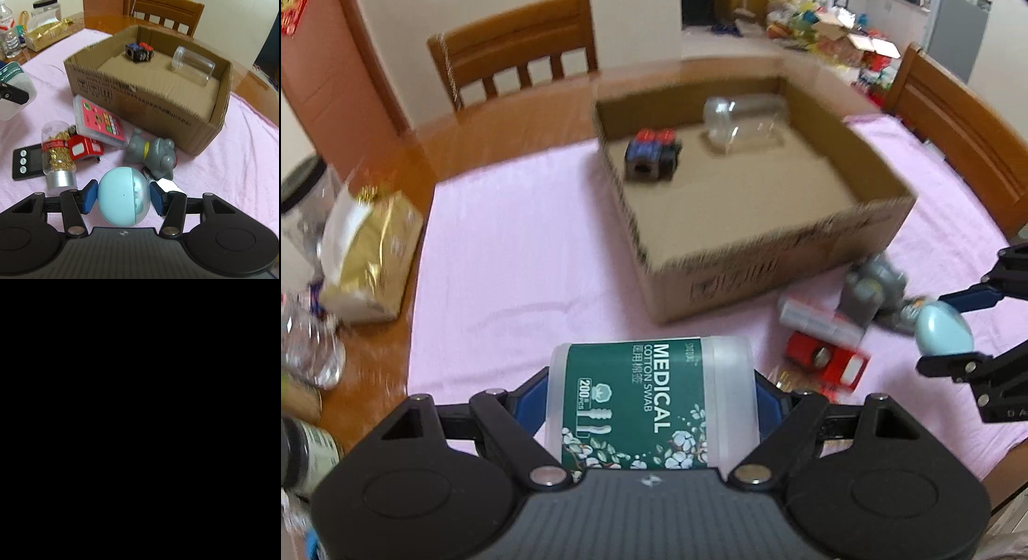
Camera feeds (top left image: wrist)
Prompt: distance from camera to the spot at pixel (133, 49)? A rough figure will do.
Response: ~0.31 metres

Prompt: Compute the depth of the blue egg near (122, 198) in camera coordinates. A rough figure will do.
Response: ~0.12 metres

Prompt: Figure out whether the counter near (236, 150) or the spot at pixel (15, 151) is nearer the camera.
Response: the spot at pixel (15, 151)

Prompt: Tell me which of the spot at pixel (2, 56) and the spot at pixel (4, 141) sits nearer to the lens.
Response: the spot at pixel (4, 141)

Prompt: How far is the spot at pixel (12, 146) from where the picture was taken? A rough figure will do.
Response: ~0.21 metres

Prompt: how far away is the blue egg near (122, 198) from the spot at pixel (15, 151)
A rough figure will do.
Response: ~0.20 metres

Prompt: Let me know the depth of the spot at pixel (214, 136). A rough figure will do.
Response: ~0.19 metres

